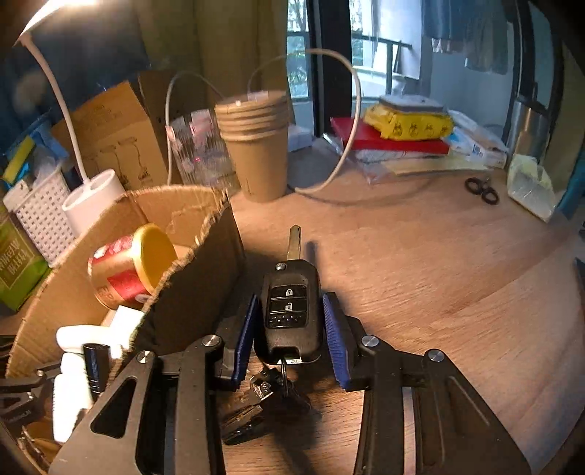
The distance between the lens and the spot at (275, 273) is 5 in.
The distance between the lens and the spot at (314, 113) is 18 in.
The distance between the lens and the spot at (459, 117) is 12 in.
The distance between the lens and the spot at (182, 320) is 4 in.
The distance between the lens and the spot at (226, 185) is 10 in.
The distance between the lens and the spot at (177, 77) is 8 in.
